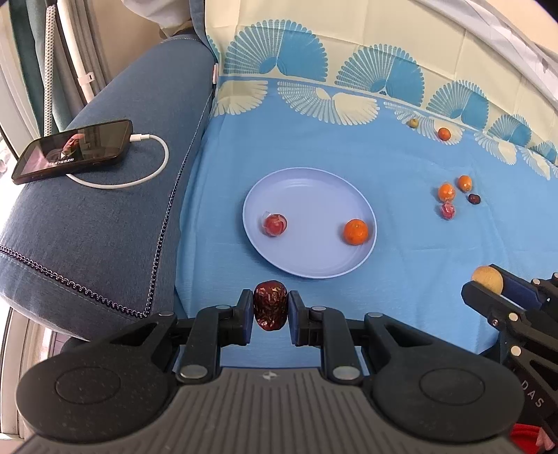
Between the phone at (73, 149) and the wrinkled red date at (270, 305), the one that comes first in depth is the wrinkled red date.
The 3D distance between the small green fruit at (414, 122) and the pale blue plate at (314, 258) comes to 0.505 metres.
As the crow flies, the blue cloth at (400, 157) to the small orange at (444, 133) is 0.212 metres.
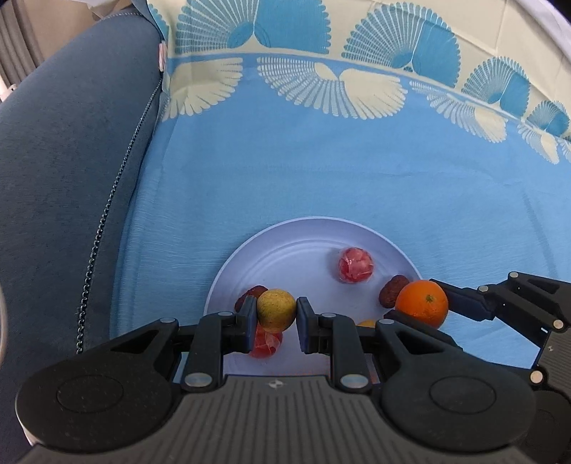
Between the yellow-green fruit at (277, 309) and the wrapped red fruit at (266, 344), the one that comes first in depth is the yellow-green fruit.
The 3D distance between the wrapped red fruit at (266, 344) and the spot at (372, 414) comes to 0.151 metres.
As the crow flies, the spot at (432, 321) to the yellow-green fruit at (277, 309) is 0.100 metres.
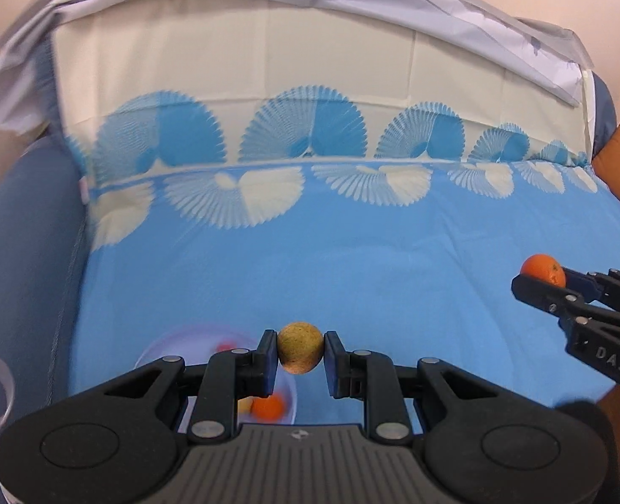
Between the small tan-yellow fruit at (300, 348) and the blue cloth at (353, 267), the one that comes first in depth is the small tan-yellow fruit.
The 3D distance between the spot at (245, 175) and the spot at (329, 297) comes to 0.312 metres.
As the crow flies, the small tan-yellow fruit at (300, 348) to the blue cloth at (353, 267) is 0.363 metres.
